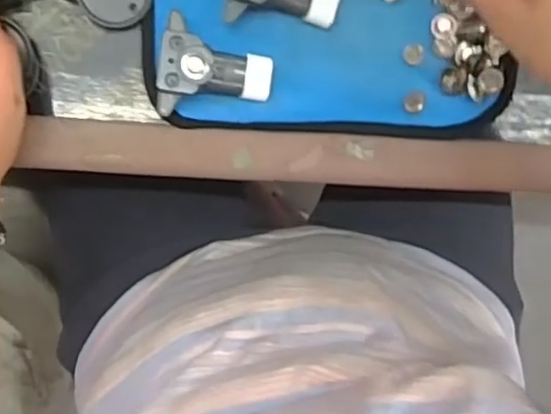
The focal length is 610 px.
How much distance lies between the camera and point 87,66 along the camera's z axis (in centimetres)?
35.8

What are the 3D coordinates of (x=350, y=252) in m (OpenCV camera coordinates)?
(0.053, 0.034, 0.456)

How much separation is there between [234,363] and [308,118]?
0.15m

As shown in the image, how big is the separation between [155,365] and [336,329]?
118 mm

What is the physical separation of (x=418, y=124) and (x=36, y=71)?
8.97 inches

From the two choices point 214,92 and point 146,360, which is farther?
point 146,360

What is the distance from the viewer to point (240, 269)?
0.44 metres

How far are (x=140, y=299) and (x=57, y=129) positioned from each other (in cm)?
18.7

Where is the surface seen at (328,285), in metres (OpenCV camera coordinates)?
(0.033, 0.051, 0.398)

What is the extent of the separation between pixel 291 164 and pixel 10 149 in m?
0.16

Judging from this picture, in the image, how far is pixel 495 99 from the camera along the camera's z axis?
0.38 m

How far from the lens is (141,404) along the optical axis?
36.7cm

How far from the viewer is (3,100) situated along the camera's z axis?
0.31m

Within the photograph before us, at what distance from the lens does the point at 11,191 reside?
1.910 ft

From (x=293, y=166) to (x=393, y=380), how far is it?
0.453 ft

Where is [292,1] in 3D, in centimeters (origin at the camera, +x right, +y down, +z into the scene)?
(0.8, -11.6, 35.3)

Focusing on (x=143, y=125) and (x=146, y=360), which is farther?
(x=146, y=360)

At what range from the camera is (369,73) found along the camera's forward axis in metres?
0.38

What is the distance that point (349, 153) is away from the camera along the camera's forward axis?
0.38 meters

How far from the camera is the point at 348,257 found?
1.452ft
